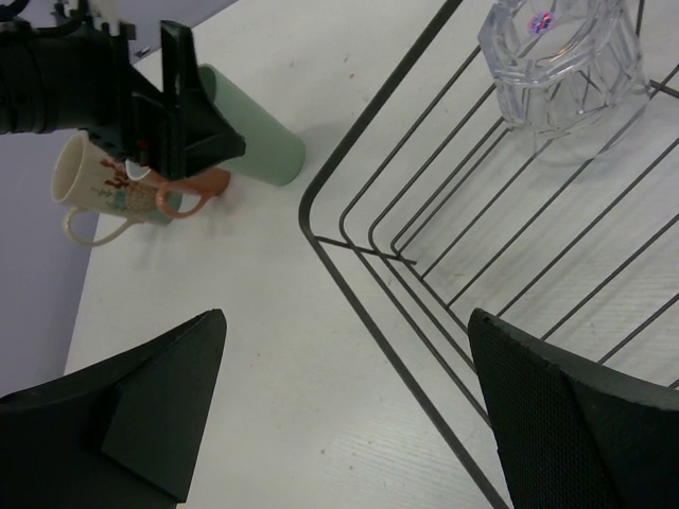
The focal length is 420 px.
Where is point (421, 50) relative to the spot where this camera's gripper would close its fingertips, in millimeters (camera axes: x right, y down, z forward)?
(47, -147, 105)

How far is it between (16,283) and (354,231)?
646 millimetres

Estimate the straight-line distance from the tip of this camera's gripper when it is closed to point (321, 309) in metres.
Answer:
0.25

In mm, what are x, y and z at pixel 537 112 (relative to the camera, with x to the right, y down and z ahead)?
(104, -82, 228)

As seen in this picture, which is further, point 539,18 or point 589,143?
point 589,143

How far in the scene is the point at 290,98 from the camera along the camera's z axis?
49.8 centimetres

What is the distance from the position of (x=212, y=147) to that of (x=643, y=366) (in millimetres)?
327

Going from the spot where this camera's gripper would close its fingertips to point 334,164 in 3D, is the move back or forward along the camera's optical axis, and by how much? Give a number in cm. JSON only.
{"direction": "forward", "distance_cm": 12.6}

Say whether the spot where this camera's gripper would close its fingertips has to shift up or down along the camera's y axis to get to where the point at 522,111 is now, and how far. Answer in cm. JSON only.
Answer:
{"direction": "up", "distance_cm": 10.3}

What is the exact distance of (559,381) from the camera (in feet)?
0.27

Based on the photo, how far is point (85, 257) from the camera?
783mm

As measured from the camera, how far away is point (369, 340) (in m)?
0.36

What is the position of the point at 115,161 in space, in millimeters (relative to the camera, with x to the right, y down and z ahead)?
(-293, -125, 520)

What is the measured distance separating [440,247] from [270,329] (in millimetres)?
201

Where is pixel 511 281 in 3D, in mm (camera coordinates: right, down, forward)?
(118, 15, 299)

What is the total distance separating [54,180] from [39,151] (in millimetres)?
271

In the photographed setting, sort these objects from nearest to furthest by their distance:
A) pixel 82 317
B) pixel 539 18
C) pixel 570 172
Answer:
pixel 539 18 → pixel 570 172 → pixel 82 317

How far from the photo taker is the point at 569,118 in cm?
22.4

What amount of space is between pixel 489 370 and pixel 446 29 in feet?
1.18

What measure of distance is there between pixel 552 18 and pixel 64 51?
0.27 m

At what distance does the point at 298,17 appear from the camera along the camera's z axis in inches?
20.62

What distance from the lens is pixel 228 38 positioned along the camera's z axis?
0.62m

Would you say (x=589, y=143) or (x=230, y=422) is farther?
(x=230, y=422)

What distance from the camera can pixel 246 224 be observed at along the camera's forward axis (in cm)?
49.6

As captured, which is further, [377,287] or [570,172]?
[377,287]

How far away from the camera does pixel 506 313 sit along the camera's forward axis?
29.7 centimetres

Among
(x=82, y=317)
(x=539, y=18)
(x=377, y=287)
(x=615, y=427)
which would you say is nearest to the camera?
(x=615, y=427)
